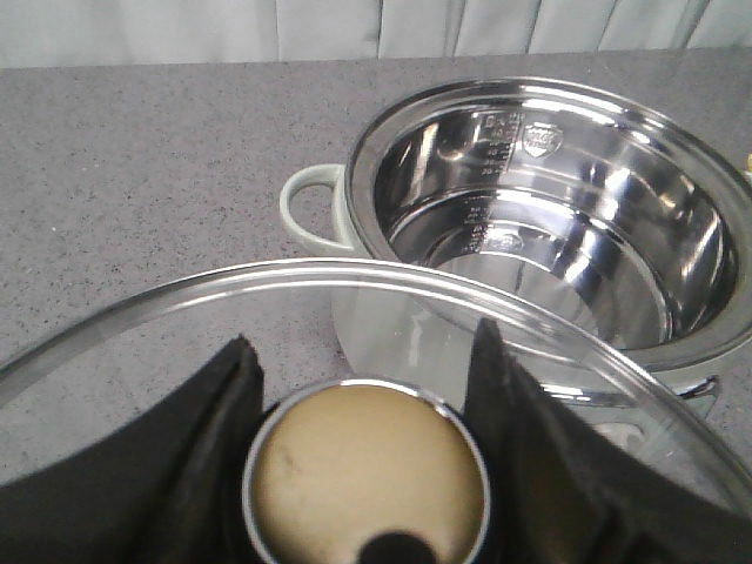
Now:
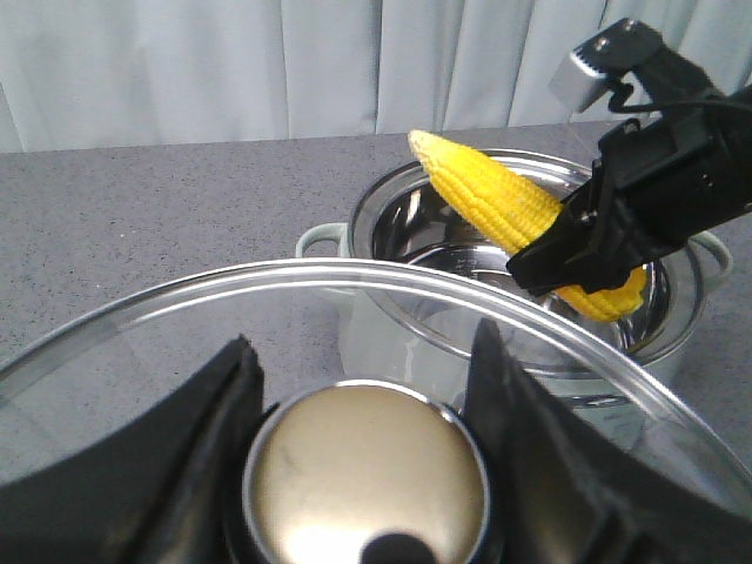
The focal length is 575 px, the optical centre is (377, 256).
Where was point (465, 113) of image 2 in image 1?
[481, 37]
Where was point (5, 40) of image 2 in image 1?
out of view
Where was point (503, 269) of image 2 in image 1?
[524, 221]
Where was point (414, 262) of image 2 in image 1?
[422, 212]
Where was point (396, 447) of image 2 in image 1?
moved
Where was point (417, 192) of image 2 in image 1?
[428, 128]
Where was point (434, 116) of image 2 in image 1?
[445, 40]
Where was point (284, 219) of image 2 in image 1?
[272, 155]
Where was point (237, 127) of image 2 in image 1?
[219, 45]
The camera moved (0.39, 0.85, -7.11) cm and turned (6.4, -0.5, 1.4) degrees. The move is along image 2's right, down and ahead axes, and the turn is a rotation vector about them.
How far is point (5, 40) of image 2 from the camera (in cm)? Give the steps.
In image 1: out of view, so can't triangulate
Depth by eye ≈ 60.1 cm
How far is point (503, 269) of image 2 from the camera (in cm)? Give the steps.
In image 1: (524, 221)
Lens distortion: small
Without the rotation = (524, 221) rotated by (-6.4, 0.5, -1.4) degrees = (529, 282)
Parallax in x = 529 - 503 = 26 px
Pixels from centre = 529 - 377 = 152 px
Depth = (focal length × move right - pixels from centre × move ahead) / parallax = (575 × 0.39 - 152 × (-7.11)) / 26 = (224.25 - (-1080.72)) / 26 = 1304.97 / 26 = 50.2 cm
